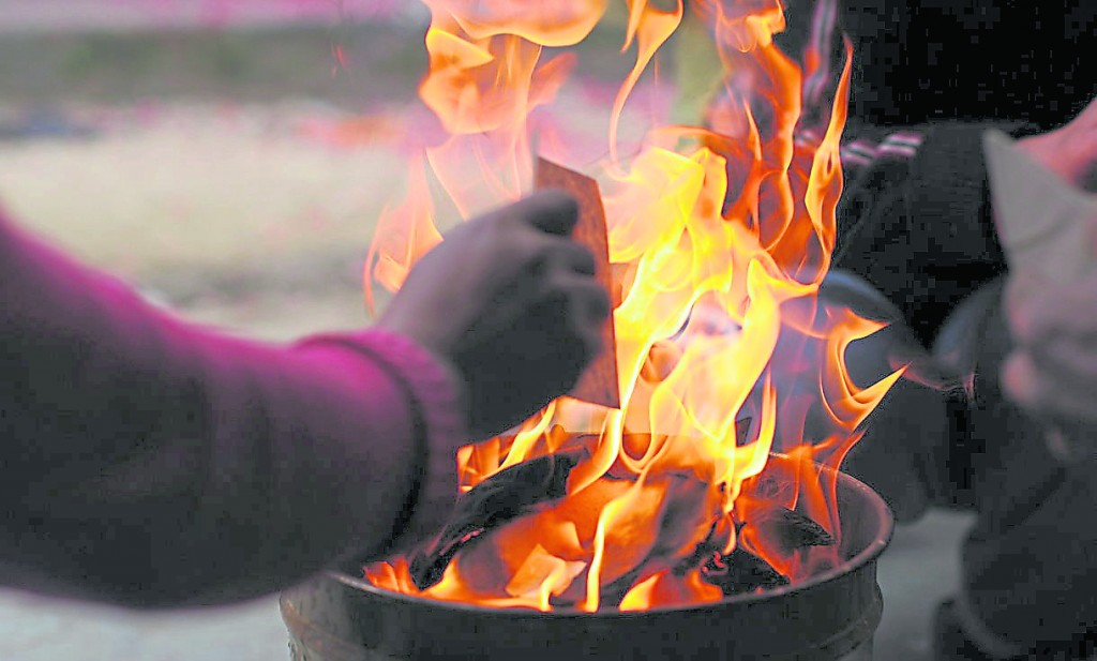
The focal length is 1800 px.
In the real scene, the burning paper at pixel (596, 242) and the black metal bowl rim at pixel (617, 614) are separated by 183 millimeters, point to point.
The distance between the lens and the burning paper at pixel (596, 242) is 843 millimeters.
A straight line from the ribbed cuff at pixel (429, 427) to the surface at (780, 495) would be 301 millimeters long.
